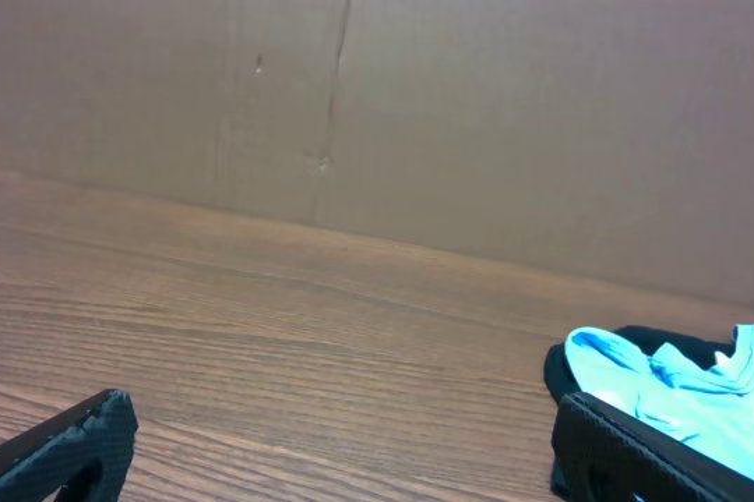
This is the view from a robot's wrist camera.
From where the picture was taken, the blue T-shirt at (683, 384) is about 0.392 m away.
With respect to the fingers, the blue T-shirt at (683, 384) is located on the right.
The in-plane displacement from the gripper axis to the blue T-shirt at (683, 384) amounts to 0.296 m to the right and 0.199 m down.
